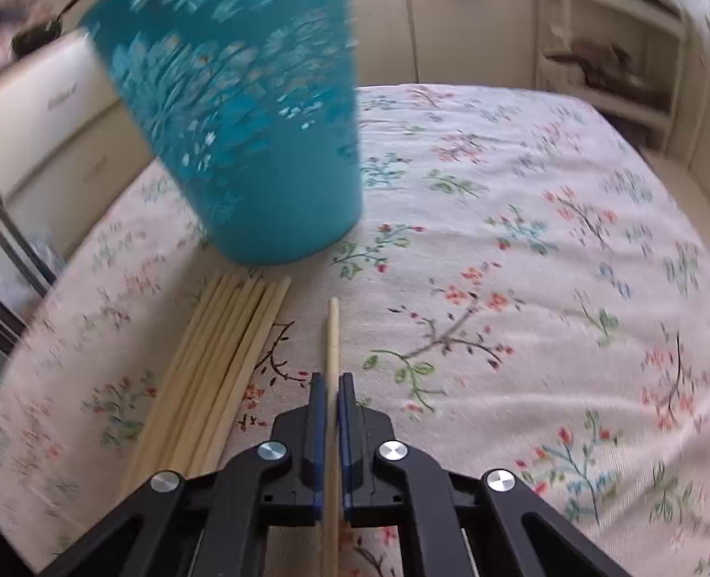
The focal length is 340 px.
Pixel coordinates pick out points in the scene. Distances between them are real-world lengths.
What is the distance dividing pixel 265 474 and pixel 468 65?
1.087 metres

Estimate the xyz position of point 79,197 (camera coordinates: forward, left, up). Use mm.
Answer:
(913, 994, 348)

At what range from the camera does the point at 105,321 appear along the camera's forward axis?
17.1cm

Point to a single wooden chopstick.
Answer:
(331, 340)

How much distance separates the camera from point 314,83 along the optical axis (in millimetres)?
119

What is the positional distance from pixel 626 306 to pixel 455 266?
9.5cm

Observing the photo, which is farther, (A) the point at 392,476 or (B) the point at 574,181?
(B) the point at 574,181

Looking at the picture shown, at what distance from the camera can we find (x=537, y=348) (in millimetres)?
128

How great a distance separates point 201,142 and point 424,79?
1012 millimetres

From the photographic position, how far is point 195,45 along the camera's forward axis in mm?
85

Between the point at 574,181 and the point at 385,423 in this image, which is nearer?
the point at 385,423

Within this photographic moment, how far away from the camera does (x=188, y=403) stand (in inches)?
5.17

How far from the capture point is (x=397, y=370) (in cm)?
13.3

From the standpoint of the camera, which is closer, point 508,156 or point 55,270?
point 508,156

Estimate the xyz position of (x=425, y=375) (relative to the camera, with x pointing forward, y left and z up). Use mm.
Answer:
(130, -28, -34)

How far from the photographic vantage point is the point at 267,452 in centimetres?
7.5

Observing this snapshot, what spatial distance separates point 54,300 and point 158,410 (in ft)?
0.538

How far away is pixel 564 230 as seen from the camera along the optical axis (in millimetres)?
171
